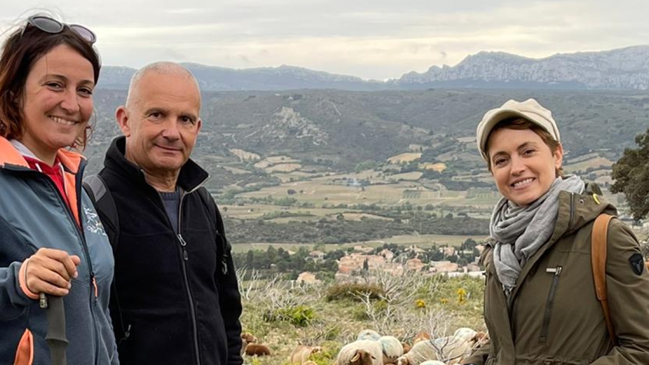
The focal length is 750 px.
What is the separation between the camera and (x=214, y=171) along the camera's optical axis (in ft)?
262

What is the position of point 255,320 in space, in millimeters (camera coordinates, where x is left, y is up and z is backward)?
(864, -1729, -9359)

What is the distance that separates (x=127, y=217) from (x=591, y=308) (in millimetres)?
1672

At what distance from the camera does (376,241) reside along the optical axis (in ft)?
167

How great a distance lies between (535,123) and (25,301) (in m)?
1.81

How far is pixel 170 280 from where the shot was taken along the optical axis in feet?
9.11

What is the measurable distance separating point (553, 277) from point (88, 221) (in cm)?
155

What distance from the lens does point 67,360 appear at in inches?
85.0

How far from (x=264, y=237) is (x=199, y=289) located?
48.1m

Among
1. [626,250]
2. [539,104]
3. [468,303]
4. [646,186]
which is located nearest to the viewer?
[626,250]

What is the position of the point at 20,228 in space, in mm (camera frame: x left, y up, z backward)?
(841, -127, -2068)

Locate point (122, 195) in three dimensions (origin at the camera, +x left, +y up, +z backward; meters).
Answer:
(0.76, -0.05, -2.80)

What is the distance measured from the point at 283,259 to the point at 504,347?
25.4 metres

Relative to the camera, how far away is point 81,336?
2.20 meters

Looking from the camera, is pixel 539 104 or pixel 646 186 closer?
pixel 539 104

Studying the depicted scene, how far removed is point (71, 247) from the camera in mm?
2189

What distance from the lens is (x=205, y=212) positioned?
3070 millimetres

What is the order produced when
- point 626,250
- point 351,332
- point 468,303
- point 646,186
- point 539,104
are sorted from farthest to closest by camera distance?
point 646,186 → point 468,303 → point 351,332 → point 539,104 → point 626,250

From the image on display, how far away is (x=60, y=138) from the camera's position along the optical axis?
2.31 meters

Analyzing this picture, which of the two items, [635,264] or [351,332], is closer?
[635,264]

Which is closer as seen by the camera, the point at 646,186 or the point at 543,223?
the point at 543,223

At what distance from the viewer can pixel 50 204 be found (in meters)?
2.18

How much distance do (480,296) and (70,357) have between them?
9688 mm
